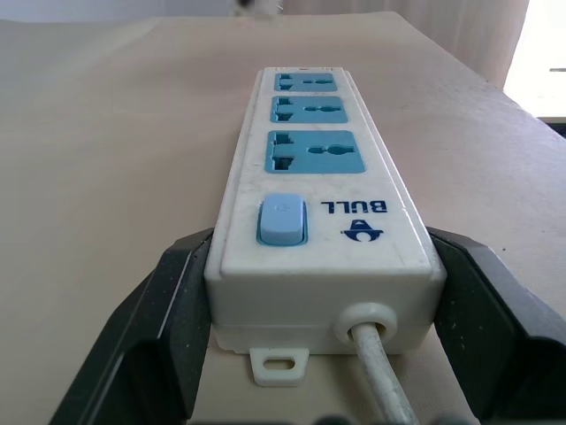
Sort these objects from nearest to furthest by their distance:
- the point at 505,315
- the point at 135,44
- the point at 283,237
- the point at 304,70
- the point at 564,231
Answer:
the point at 505,315 < the point at 283,237 < the point at 564,231 < the point at 304,70 < the point at 135,44

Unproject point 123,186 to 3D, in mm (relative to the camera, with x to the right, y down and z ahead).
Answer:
(-82, -14, 179)

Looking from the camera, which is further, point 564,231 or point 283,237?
point 564,231

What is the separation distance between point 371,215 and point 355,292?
0.024 m

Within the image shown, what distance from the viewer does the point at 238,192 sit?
0.109 metres

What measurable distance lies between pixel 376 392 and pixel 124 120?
242 millimetres

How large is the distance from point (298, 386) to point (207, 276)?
0.133ft

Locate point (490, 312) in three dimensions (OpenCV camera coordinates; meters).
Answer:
(0.040, 0.019, 0.066)

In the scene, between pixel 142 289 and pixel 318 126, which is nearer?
pixel 142 289

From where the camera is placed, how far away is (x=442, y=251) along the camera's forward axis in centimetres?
8.6

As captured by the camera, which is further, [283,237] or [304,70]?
[304,70]

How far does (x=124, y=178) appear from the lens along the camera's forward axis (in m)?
0.185

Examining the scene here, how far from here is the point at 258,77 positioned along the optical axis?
214 mm

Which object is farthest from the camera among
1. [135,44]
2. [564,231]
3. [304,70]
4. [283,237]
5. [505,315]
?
[135,44]

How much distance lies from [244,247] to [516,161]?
0.567 feet

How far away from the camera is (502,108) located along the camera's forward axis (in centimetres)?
24.6

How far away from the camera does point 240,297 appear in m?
0.085

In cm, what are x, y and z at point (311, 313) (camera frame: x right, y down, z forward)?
(0.7, 2.5, 8.8)

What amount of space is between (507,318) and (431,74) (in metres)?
0.300

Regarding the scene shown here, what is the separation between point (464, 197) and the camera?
0.163 metres

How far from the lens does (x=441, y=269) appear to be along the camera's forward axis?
82 mm

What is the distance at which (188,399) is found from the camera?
0.070 m

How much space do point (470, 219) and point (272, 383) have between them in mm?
110
